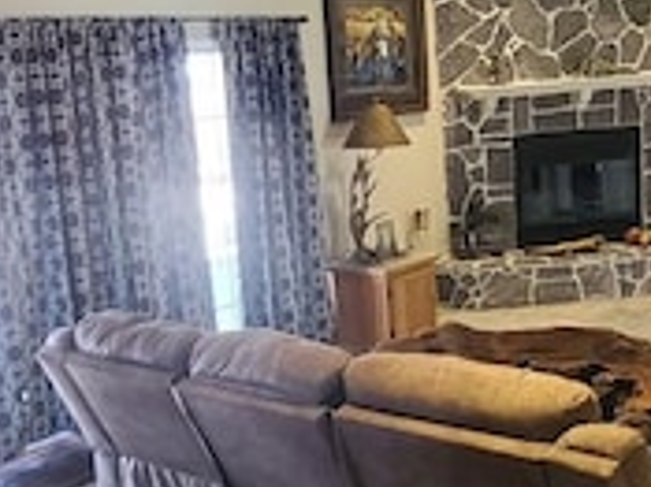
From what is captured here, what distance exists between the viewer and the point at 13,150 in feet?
15.3

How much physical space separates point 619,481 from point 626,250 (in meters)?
5.67

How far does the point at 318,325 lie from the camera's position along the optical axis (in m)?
6.61

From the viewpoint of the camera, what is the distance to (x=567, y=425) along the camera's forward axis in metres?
2.36

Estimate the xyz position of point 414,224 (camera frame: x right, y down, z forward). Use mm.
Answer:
(625, -134, 7651)

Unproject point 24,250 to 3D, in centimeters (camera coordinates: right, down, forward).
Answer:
(-139, 3, 471)

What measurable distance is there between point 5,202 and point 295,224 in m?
2.18

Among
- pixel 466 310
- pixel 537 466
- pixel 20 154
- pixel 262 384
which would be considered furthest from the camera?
pixel 466 310

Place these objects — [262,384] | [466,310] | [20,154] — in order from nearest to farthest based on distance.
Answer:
[262,384] → [20,154] → [466,310]

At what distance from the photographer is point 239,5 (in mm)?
6022

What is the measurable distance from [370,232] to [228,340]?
426 centimetres

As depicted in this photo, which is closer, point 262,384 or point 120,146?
point 262,384

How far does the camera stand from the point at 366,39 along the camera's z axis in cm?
712

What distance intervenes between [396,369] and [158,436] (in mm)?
963

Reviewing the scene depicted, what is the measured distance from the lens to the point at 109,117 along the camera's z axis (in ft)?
16.8

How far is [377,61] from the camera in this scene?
723 centimetres

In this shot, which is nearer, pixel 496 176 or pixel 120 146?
pixel 120 146

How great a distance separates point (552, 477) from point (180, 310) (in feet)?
11.7

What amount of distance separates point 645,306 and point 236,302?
2.85 metres

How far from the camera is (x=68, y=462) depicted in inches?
183

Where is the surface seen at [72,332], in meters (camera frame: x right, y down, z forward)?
(-0.83, 0.29, 3.37)

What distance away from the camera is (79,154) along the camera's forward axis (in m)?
4.97

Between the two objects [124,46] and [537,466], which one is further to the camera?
[124,46]
